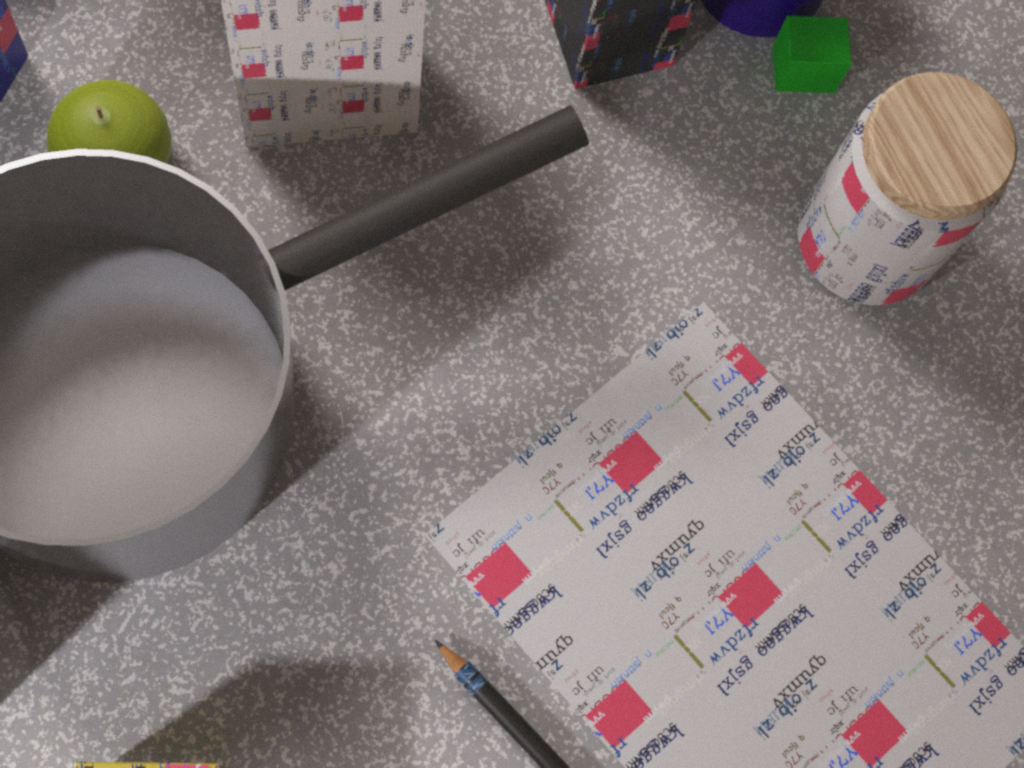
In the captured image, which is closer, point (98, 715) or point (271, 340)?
point (98, 715)

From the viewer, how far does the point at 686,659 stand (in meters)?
0.885

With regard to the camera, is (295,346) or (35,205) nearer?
(35,205)

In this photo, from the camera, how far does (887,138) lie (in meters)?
0.831

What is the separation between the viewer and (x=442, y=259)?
3.085 ft

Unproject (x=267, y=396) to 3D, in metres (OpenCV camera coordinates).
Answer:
(-0.134, 0.007, 0.905)

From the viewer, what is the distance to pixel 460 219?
948 mm

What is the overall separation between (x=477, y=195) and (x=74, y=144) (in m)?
0.228

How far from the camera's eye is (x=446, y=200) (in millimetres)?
813

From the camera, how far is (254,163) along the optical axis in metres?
0.948

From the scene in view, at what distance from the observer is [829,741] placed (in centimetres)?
87.9

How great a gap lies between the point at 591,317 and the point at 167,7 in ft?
1.020

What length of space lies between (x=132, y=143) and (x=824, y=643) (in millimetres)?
460

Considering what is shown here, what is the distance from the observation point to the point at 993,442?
935mm

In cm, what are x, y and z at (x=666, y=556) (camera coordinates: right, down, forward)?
(8.4, 9.4, 90.1)

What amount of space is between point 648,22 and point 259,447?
33.2 cm
